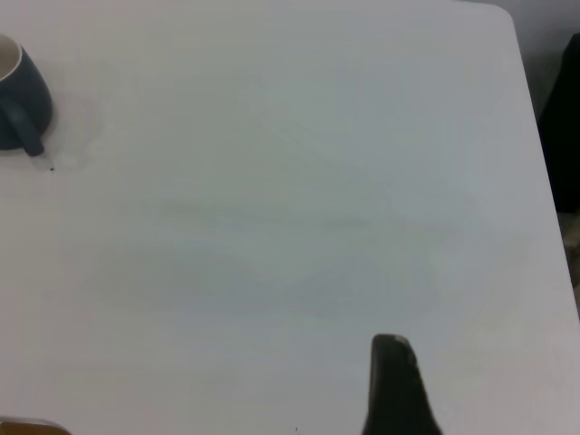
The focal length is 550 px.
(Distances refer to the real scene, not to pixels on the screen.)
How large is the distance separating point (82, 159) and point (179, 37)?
0.201m

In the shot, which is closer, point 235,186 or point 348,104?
point 235,186

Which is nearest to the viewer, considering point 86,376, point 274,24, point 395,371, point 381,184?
point 395,371

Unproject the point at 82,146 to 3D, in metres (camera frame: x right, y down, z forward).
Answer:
(-0.207, -0.078, 0.568)

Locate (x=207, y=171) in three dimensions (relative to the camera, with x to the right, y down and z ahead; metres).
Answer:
(-0.078, -0.051, 0.559)

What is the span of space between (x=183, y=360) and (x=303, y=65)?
367 millimetres

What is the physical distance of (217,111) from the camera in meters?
0.602

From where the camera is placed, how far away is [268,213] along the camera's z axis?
21.15 inches

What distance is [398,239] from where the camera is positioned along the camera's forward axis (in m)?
0.529

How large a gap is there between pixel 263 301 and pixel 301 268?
0.048 m

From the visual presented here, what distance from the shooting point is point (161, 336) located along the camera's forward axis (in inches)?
18.45

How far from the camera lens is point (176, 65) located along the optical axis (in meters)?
0.634

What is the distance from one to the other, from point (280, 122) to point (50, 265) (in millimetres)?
271

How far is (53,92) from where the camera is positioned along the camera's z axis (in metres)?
0.603

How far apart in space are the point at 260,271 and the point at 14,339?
8.39 inches

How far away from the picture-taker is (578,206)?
1.216 meters

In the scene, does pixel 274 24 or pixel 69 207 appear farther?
pixel 274 24

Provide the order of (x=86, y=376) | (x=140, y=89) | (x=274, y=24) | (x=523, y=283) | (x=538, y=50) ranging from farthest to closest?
(x=538, y=50) → (x=274, y=24) → (x=140, y=89) → (x=523, y=283) → (x=86, y=376)

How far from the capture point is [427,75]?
0.646 meters

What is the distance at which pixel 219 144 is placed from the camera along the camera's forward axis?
57.8 cm

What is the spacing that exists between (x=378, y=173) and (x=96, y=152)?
0.947ft

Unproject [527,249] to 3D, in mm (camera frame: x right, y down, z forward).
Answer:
(232, 26, 531)

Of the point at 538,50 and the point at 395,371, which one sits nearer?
the point at 395,371
